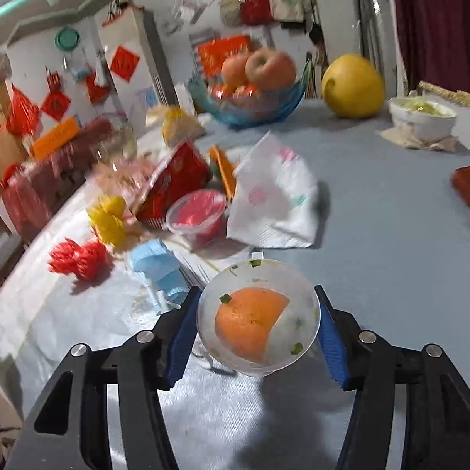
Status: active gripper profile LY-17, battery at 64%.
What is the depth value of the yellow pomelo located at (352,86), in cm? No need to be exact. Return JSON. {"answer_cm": 35}
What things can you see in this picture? A table with fruit in a blue glass bowl, a big yellow fruit, a white bowl, a patterned napkin, a face mask, snack packets, a small tub and a cup held in a black gripper.
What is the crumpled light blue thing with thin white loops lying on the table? A disposable face mask
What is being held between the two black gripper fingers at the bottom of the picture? It is a pale, round cup or bowl with an orange patch and small green marks.
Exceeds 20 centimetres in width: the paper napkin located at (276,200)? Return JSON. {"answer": false}
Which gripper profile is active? LY-17
